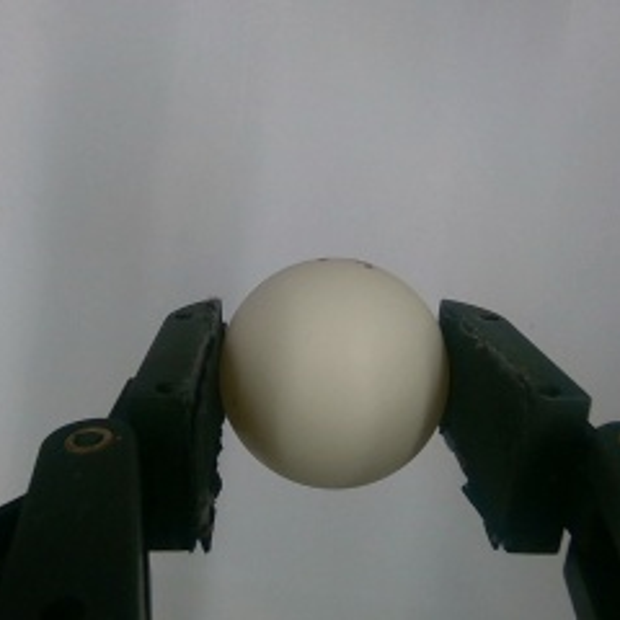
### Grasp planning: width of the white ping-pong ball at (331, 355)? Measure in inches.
1.3 in

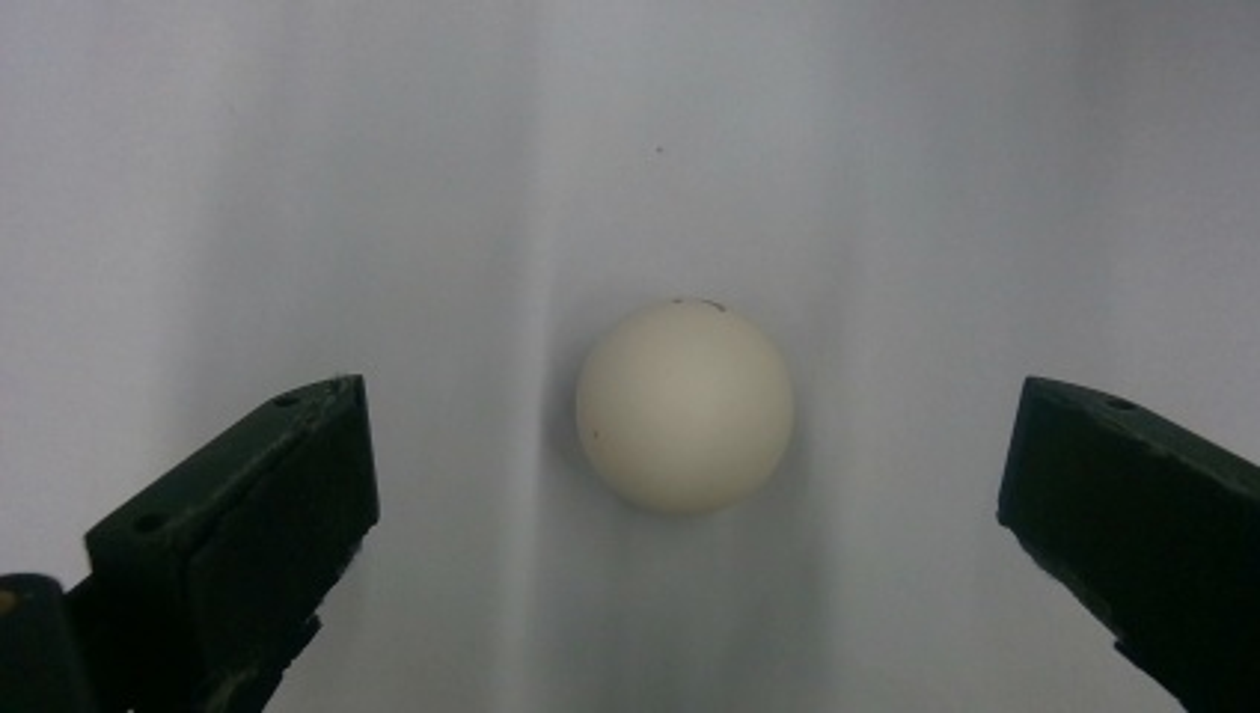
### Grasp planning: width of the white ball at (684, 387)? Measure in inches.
1.5 in

